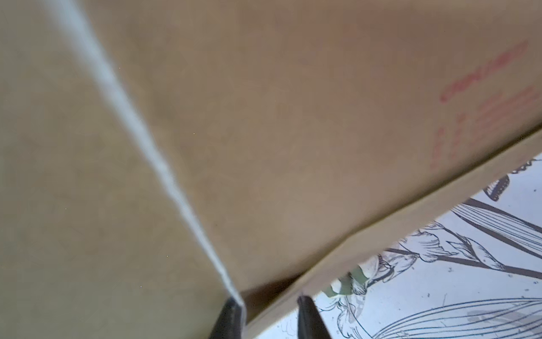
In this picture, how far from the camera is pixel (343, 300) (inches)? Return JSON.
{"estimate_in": 12.3}
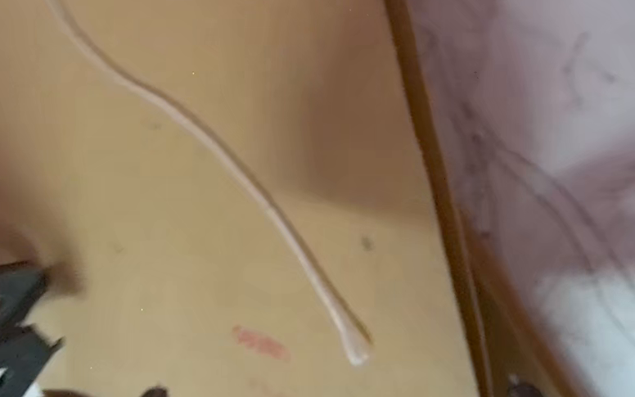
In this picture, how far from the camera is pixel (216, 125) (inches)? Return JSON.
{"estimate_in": 5.5}
